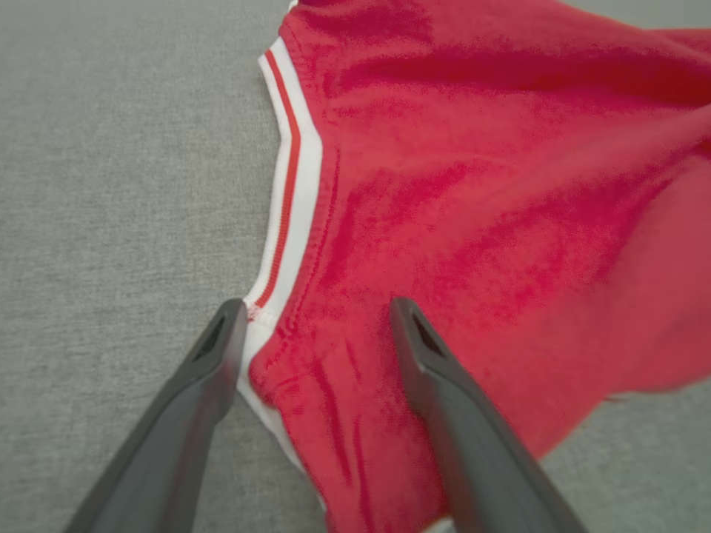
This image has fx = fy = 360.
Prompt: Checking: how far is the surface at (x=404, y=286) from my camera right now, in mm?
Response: The camera is 117 mm from the surface at (x=404, y=286).

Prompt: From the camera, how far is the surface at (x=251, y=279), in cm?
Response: 11.7 cm from the camera.

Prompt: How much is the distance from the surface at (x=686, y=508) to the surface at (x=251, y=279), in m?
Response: That's roughly 0.146 m.

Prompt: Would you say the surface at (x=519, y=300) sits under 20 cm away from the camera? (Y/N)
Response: Y

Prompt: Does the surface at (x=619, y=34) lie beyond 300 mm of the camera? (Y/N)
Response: N

